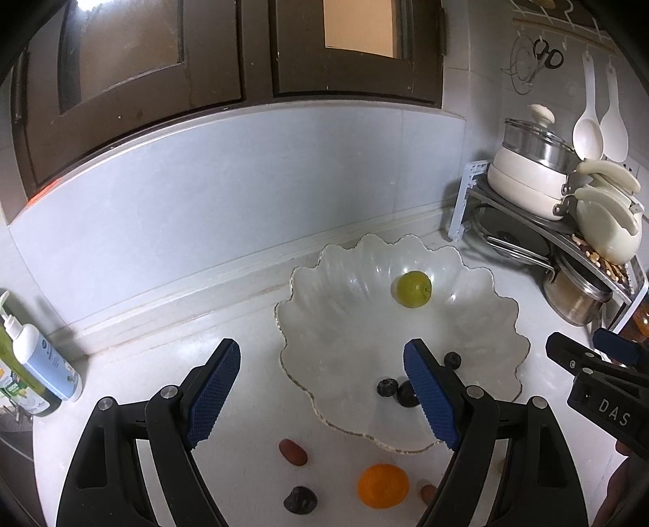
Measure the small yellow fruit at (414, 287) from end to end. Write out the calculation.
Real span: about 4.8 cm
Opposite edges: (414, 270), (414, 307)
Apparent span = 307 - 270 = 37 px
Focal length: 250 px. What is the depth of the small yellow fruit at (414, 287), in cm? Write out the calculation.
Depth = focal length * real span / apparent span = 250 * 4.8 / 37 = 32.4 cm
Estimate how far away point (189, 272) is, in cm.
30.3
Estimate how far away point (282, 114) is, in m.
0.24
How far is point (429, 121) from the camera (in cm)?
33.3
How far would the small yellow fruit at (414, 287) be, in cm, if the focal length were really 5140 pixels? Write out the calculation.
Depth = focal length * real span / apparent span = 5140 * 4.8 / 37 = 666.8 cm
